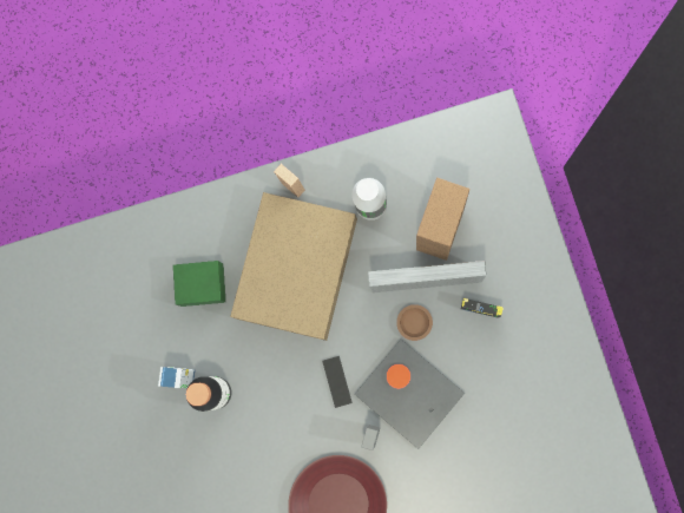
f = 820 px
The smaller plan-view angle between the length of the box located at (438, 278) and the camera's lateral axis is 5°.
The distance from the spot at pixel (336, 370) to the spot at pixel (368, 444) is 0.13m.
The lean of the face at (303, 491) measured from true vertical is 65°.
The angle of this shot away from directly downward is 10°.
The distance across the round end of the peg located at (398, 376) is 0.03m.
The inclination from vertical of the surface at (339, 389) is 90°.
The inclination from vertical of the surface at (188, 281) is 90°.
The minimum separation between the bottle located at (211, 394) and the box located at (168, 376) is 0.01m.
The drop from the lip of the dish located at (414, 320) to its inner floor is 0.01m.
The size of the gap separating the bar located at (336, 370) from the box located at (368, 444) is 0.04m.
